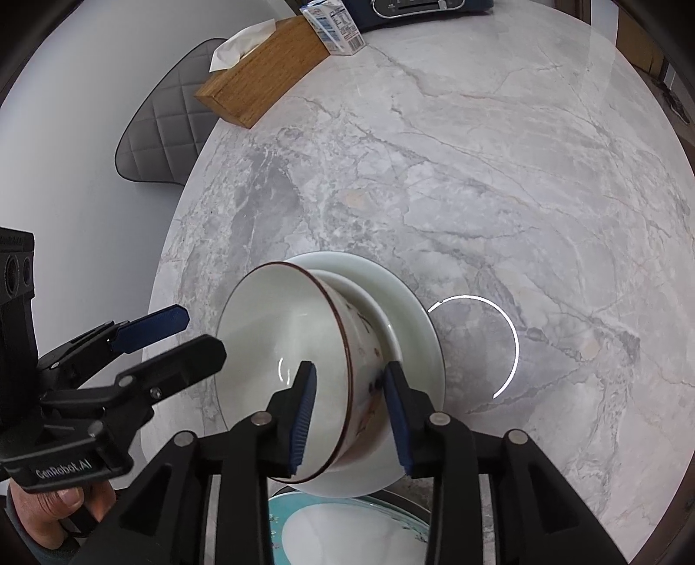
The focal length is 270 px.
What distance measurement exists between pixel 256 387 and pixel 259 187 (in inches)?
9.38

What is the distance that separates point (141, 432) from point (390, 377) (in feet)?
1.695

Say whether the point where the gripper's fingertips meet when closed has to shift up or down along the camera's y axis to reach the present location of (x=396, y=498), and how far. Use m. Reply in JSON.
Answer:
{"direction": "down", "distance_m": 0.111}

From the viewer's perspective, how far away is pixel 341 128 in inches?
10.08

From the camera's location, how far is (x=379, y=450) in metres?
0.128

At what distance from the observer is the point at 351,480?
131mm

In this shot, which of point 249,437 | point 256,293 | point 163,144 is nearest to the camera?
point 249,437

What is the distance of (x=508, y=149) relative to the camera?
18.1 cm

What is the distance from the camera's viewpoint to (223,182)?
324 mm

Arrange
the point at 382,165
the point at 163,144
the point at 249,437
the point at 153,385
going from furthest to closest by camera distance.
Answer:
the point at 163,144 > the point at 382,165 > the point at 153,385 > the point at 249,437

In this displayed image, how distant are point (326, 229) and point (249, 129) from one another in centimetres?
25.8

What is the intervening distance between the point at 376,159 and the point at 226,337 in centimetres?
20.5

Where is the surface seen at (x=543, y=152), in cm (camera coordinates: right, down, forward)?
(17.8, -13.4, 16.6)

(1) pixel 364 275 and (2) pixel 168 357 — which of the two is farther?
(1) pixel 364 275

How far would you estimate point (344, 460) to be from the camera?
13.4cm

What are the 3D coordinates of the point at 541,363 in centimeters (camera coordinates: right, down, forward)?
(13.8, 4.6, 15.0)

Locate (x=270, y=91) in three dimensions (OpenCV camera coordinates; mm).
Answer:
(-120, -319, 303)

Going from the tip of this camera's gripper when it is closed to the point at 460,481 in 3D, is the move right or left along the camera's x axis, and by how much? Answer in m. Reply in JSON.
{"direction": "right", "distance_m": 0.026}

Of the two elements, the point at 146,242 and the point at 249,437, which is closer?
the point at 249,437

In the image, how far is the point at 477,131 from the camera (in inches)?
7.65

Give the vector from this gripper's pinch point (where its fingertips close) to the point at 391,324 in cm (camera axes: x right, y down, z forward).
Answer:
(2.1, -2.3, 0.9)

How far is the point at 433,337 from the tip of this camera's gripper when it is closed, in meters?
0.046

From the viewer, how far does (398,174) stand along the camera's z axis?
21.9 cm

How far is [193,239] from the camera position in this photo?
0.328 m

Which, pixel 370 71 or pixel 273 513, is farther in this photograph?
pixel 370 71

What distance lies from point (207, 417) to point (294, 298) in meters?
0.232

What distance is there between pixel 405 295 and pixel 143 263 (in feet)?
2.970
